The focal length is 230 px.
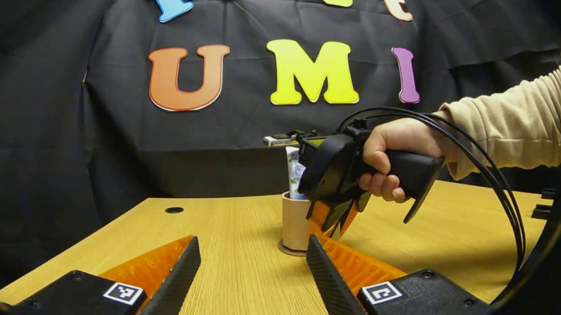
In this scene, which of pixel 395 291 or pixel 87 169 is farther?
pixel 87 169

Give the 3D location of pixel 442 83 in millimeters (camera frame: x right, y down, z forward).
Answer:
(893, -432, 911)

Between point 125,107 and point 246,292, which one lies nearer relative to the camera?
point 246,292

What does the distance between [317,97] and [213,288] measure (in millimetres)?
755

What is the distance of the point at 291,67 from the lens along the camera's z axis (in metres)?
0.779

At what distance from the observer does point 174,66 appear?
666 mm

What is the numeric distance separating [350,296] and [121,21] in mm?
1076

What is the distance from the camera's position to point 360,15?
88.8 cm

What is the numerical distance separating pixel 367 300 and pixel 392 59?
1138mm

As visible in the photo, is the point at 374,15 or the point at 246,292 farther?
the point at 374,15

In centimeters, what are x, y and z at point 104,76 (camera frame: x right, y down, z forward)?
(-60.8, -32.2, 54.9)

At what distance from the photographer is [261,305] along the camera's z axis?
0.791 feet

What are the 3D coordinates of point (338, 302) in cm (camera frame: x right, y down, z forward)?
(3.0, 8.0, 8.4)

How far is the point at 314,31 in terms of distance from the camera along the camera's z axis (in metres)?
0.820

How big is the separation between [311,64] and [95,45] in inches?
34.39

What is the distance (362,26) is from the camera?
0.878 m

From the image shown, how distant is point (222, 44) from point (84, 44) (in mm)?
566

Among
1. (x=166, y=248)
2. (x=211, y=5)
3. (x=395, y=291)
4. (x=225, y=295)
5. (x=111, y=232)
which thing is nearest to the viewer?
(x=395, y=291)

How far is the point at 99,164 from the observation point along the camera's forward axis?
0.569 meters

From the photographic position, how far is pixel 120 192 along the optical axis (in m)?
0.609

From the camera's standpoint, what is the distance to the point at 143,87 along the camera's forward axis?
0.636m

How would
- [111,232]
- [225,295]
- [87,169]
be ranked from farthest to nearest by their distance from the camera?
[87,169], [111,232], [225,295]

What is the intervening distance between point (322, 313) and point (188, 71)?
2.716ft
